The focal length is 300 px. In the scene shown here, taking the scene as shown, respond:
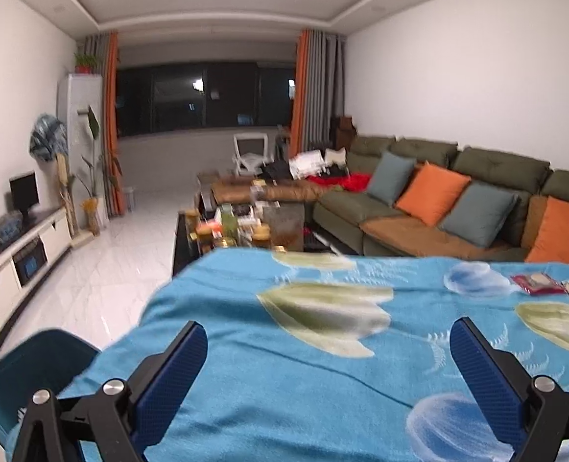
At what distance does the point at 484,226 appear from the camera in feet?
4.380

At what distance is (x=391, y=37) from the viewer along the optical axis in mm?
2624

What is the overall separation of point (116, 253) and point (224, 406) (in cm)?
259.5

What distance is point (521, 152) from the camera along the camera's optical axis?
4.680ft

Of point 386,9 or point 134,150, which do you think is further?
point 134,150

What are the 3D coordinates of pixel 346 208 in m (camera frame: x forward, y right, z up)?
(2.067, 0.433, 0.157)

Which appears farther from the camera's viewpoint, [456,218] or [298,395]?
[456,218]

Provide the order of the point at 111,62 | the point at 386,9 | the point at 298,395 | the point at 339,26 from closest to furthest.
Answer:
the point at 298,395
the point at 386,9
the point at 111,62
the point at 339,26

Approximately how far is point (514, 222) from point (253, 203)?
1.538m

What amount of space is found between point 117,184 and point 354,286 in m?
3.631

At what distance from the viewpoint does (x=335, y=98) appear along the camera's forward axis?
12.266 feet

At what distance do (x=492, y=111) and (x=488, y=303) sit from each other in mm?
1986

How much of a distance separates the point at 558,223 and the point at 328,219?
162.0 cm

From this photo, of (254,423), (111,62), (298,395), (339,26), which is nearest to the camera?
(254,423)

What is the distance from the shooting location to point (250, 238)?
1.098 metres

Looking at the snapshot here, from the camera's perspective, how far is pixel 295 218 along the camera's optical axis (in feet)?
3.954

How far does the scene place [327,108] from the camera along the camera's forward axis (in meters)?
3.740

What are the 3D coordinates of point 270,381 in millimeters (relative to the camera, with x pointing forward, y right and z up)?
(220, -15, -120)

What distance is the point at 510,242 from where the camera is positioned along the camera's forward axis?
1.296 meters

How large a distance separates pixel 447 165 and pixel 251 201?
4.735 feet

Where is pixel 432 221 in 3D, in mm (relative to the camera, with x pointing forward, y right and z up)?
(1704, 911, 60)

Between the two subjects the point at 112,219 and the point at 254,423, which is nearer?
the point at 254,423

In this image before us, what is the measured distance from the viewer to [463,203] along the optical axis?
1534mm
